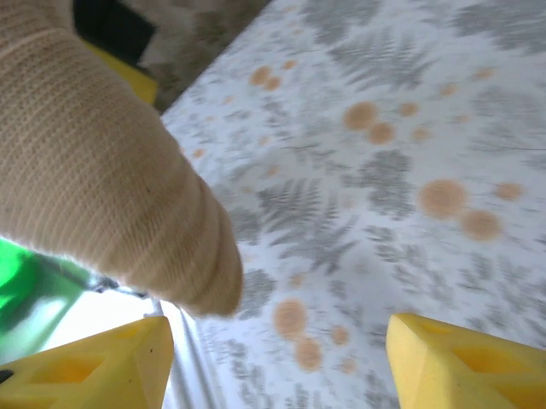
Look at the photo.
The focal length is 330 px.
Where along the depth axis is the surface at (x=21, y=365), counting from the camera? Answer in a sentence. In this image, the depth of the surface at (x=21, y=365) is roughly 67 millimeters.
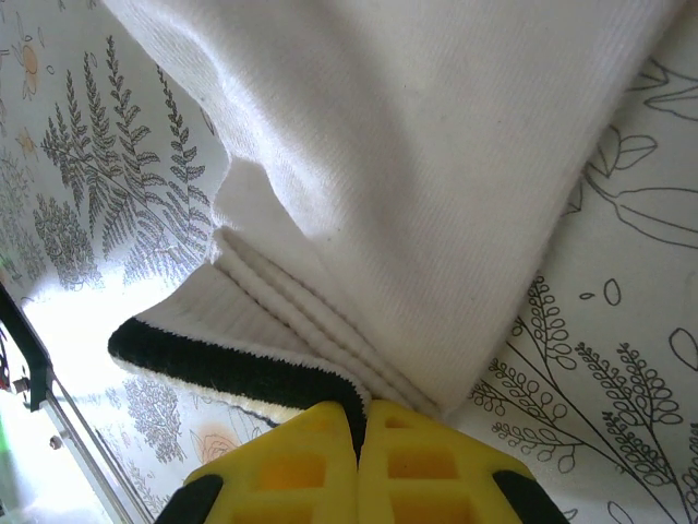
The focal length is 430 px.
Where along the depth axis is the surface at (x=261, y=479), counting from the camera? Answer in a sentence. In this image, the depth of the surface at (x=261, y=479) is roughly 65 millimeters.
